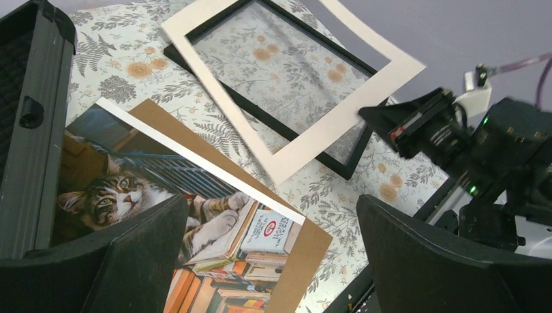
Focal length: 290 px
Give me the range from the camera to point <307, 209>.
505 mm.
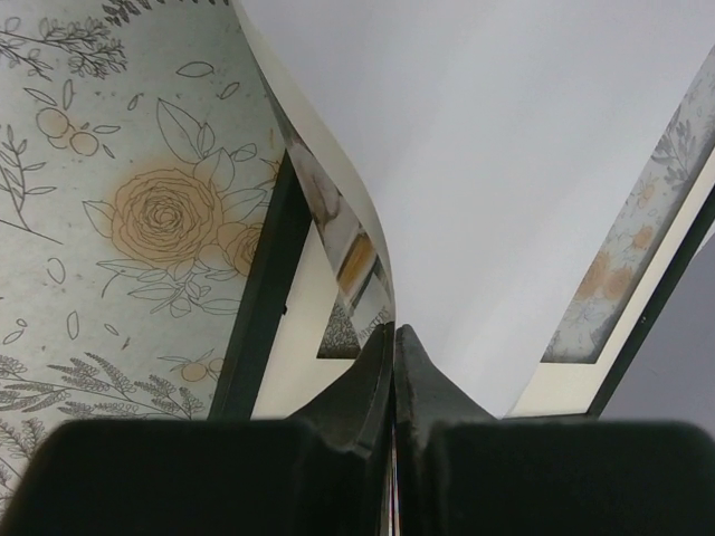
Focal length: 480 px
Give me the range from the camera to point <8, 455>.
213 mm.
